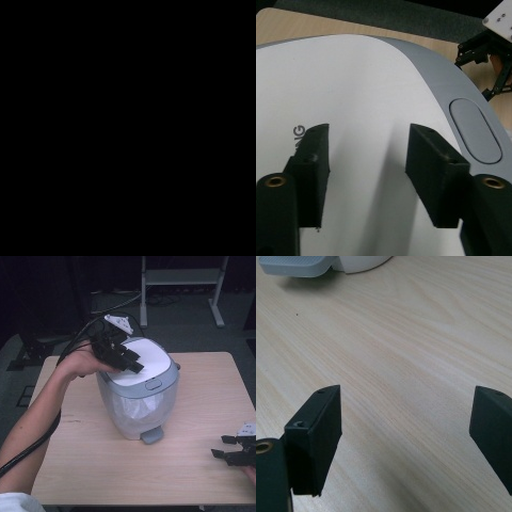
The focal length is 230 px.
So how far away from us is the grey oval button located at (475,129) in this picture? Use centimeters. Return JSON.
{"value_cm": 14.0}
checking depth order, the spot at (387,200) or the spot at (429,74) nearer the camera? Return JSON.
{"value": "spot at (387,200)"}
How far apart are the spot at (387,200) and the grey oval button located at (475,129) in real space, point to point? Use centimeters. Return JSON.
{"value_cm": 6.6}
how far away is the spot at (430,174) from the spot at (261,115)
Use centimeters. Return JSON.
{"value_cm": 9.9}
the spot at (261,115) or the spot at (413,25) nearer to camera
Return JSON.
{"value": "spot at (261,115)"}
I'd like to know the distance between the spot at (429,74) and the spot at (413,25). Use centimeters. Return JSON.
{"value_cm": 155.2}
